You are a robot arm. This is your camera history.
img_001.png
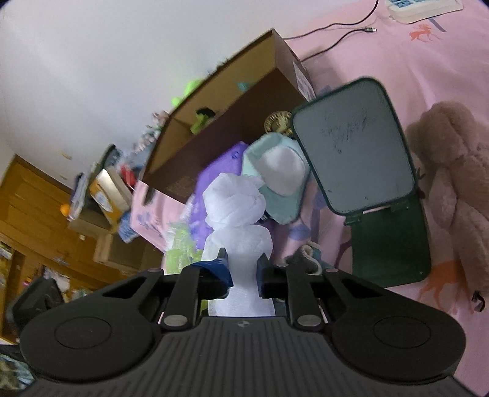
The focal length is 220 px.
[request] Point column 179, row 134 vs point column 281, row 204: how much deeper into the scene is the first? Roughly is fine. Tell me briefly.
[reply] Point column 179, row 134 is farther by 0.27 m.
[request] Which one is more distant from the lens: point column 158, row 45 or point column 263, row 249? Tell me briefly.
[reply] point column 158, row 45
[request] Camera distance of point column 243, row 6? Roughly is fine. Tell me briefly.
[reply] I'd say 0.46 m.
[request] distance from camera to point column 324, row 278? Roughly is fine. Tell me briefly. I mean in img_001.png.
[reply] The camera is 0.08 m from point column 324, row 278.
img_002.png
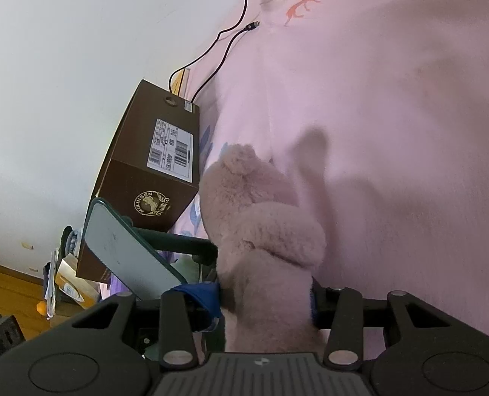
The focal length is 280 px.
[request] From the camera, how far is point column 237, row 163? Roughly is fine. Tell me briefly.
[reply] Point column 237, row 163 sits about 0.13 m away.
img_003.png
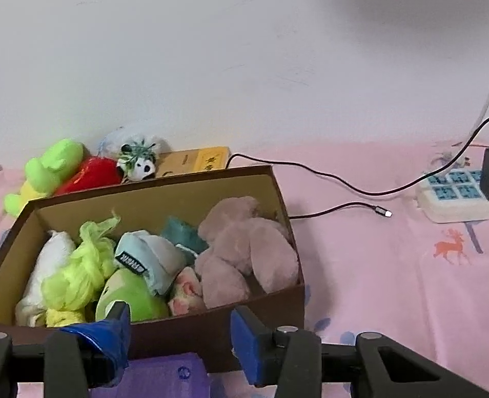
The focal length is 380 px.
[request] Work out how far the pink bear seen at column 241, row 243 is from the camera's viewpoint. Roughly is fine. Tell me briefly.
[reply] Estimated at 0.35 m.
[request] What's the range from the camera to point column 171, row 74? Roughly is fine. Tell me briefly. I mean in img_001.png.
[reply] Looks like 0.71 m.
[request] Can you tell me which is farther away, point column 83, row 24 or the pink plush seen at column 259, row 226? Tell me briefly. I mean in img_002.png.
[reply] I think point column 83, row 24.
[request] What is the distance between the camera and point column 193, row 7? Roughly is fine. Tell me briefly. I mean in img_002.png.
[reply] It's 0.51 m away.
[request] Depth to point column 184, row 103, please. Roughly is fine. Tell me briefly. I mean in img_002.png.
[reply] It's 0.43 m away.
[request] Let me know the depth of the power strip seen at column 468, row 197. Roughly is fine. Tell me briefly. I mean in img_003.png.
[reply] I'd say 0.49 m.
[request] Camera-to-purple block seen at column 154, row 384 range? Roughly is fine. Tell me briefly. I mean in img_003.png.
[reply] Looks like 0.28 m.
